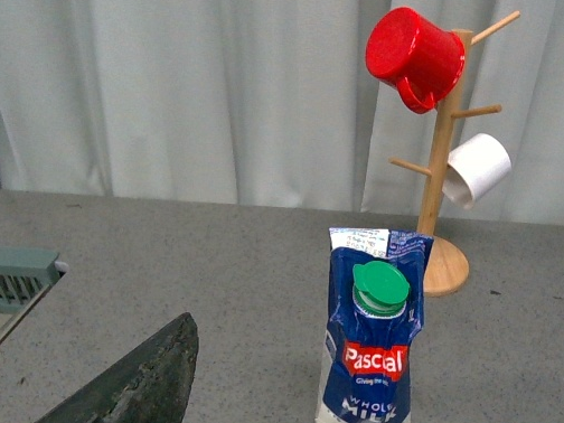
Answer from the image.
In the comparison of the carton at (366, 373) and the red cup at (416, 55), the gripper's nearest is the carton.
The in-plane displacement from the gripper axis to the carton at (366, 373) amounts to 6 mm right and 119 mm down.
